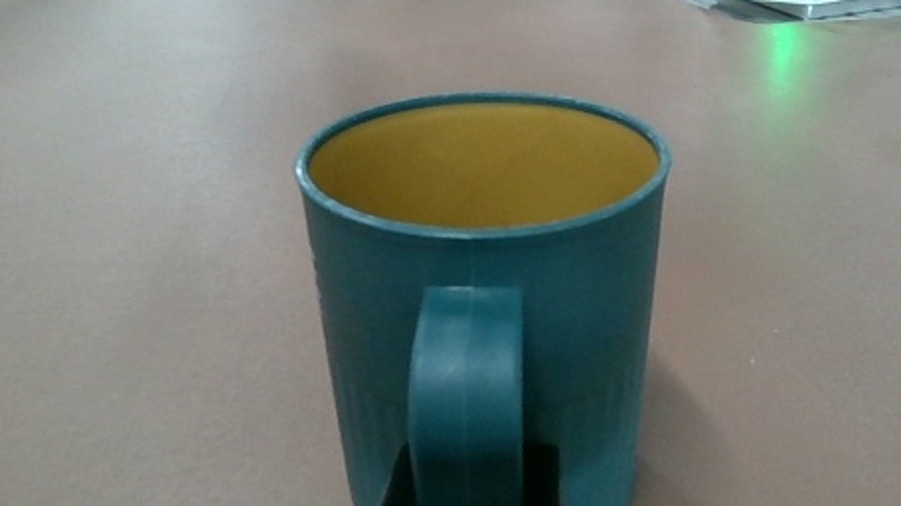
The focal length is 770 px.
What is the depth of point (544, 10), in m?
0.803
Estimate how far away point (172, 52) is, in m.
0.663
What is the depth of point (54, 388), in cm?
24.7
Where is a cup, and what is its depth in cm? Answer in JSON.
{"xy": [512, 309], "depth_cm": 12.5}
